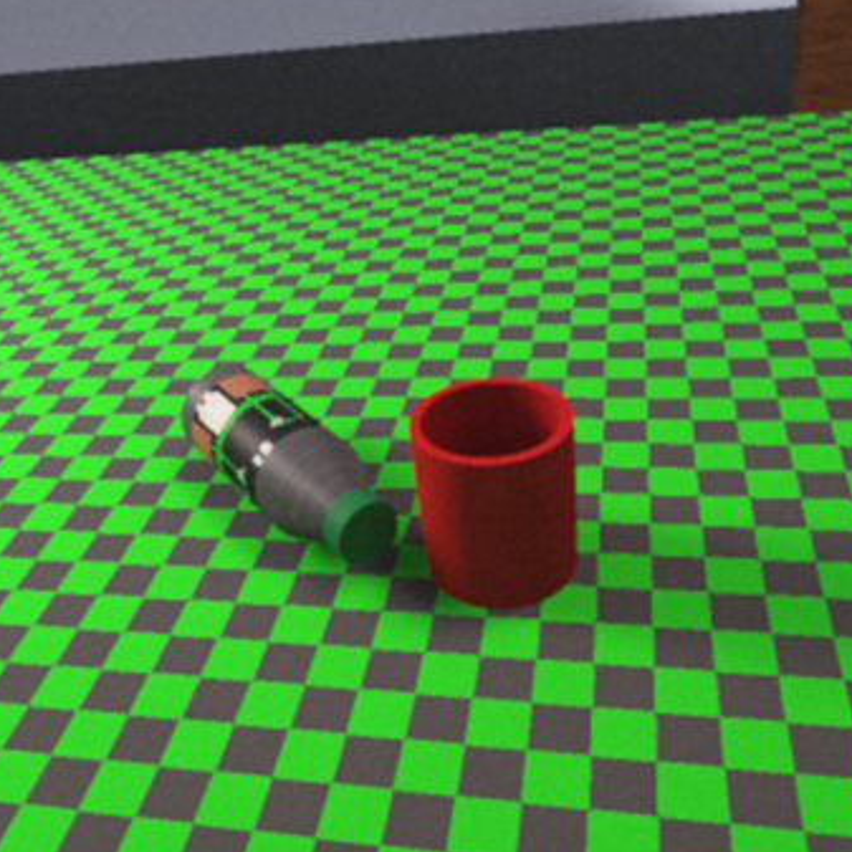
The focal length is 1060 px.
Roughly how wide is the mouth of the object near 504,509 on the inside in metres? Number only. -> 0.058
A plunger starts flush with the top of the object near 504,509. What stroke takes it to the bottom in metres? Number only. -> 0.069
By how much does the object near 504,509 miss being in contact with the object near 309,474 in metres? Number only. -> 0.010
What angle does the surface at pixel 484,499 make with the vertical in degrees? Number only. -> 0
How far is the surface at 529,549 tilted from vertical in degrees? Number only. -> 1
